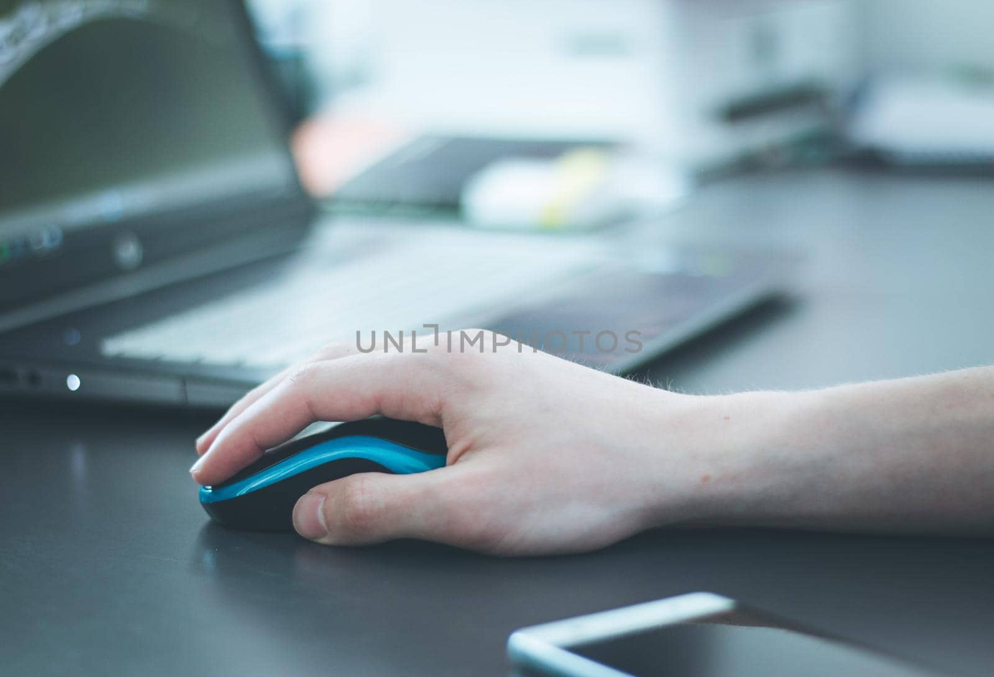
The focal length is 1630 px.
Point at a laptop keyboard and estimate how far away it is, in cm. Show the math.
Location: (352, 304)
Opposite edges: (105, 352), (591, 256)
Apparent span = sqrt((591 - 105)^2 + (352 - 256)^2) = 495 px
Physical span: about 24.1 cm
Distance = focal length * physical span / apparent span = 1630 * 24.1 / 495 = 79.4 cm
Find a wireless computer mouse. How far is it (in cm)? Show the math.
Location: (319, 466)
Opposite edges: (204, 508), (438, 428)
Apparent span = sqrt((438 - 204)^2 + (508 - 428)^2) = 247 px
Physical span: about 8.6 cm
Distance = focal length * physical span / apparent span = 1630 * 8.6 / 247 = 56.8 cm
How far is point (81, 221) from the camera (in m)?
0.824
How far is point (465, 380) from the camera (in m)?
0.569
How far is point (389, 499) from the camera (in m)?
0.552
